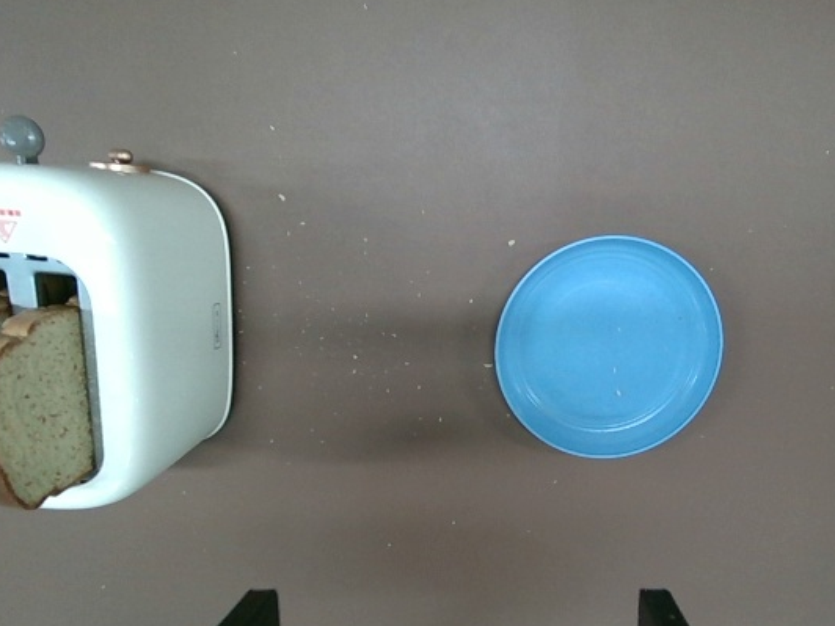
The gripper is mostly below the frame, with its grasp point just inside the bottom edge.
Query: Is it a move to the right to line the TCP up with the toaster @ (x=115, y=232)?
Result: No.
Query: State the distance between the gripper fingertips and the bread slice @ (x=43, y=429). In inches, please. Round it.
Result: About 13 in.
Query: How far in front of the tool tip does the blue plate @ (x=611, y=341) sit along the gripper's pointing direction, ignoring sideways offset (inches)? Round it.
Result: 15 in in the pointing direction.
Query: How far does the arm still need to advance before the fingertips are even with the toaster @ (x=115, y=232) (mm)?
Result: 213 mm or so.
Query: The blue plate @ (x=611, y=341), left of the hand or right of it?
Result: My answer: right.
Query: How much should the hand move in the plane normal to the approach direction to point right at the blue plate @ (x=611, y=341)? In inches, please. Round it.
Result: The gripper should go 4 in right and 2 in up.
